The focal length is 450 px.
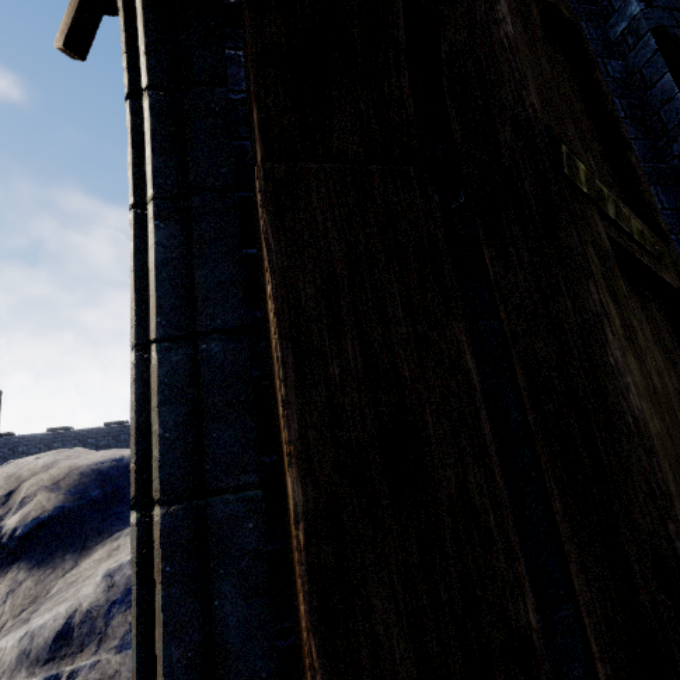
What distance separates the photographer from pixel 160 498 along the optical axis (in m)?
0.94

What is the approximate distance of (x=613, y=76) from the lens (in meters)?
3.31

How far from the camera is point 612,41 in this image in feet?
11.3

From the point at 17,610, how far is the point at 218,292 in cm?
317

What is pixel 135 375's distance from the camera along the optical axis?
106 cm

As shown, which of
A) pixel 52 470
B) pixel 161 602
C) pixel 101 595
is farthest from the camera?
pixel 52 470

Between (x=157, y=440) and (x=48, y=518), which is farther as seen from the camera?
(x=48, y=518)

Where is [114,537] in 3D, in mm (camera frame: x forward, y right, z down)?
(3478, -1766, 1546)

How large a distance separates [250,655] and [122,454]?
13.6 feet

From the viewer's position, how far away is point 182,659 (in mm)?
857

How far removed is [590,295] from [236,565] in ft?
2.86

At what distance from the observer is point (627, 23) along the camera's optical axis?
10.9ft

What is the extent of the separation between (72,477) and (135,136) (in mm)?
3750

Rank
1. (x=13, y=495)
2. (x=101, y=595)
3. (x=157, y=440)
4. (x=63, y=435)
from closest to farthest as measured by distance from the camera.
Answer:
(x=157, y=440)
(x=101, y=595)
(x=13, y=495)
(x=63, y=435)

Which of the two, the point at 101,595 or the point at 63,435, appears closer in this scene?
the point at 101,595

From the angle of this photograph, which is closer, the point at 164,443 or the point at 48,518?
the point at 164,443

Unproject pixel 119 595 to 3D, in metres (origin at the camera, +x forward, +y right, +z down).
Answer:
(2.65, -1.32, 1.52)

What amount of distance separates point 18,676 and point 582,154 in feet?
11.4

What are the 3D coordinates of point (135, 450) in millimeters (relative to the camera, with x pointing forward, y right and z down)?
(1002, -461, 250)

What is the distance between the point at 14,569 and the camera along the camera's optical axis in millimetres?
3188

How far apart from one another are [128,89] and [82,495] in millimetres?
3688

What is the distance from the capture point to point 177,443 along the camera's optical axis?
38.8 inches

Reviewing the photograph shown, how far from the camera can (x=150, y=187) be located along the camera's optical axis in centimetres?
118
